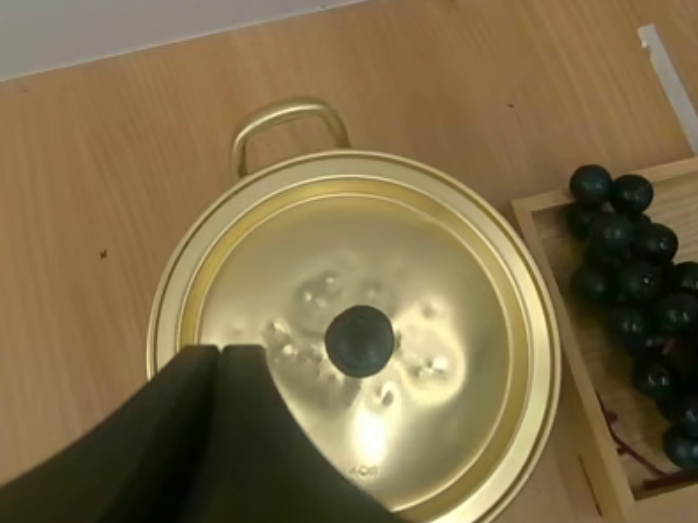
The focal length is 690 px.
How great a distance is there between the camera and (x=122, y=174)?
1.220ft

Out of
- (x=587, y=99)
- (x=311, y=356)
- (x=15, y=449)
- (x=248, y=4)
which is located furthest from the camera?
(x=587, y=99)

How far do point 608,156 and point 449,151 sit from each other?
0.300 feet

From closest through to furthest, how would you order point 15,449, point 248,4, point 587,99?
point 15,449
point 248,4
point 587,99

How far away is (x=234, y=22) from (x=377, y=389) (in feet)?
0.768

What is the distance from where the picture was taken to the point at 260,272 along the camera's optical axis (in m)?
0.296

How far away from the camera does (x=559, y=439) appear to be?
1.188ft

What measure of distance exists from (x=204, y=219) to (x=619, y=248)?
0.654 feet

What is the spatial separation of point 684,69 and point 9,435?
0.429m

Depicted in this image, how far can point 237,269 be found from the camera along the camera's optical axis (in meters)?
0.296

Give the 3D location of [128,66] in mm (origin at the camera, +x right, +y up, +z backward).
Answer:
(-129, 114, -386)

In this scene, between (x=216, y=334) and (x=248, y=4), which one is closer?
(x=216, y=334)

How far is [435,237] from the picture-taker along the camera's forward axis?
307 millimetres

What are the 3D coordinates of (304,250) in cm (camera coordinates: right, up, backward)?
(-2.0, 0.5, -29.9)

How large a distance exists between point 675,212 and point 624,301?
8.1cm

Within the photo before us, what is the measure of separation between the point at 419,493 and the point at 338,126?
0.515 feet

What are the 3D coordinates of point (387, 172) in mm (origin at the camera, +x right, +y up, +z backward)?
(17, 40, -307)

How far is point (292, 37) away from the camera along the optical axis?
1.309 ft

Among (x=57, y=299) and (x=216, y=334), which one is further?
(x=57, y=299)

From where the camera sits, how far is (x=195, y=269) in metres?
0.290

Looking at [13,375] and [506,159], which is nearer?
[13,375]

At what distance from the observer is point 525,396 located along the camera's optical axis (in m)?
0.294

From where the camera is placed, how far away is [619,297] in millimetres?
339
